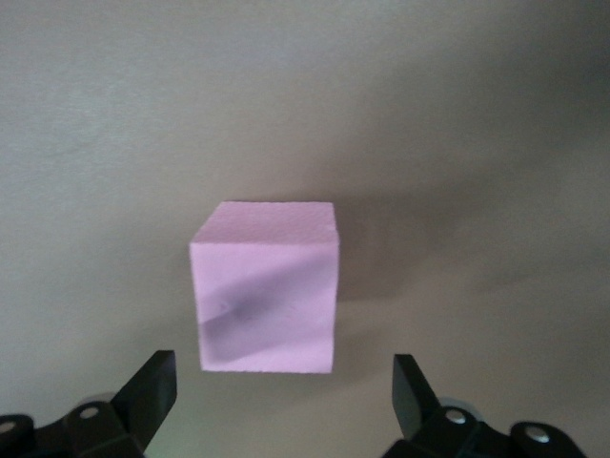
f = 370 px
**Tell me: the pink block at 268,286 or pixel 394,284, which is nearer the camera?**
The pink block at 268,286.

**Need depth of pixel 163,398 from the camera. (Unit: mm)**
139 mm.

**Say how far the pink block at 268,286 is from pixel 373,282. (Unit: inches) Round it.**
3 in.

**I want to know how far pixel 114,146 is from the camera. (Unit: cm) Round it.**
19 cm.

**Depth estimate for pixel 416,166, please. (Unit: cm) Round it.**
19 cm.

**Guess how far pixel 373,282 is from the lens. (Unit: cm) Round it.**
21 cm.

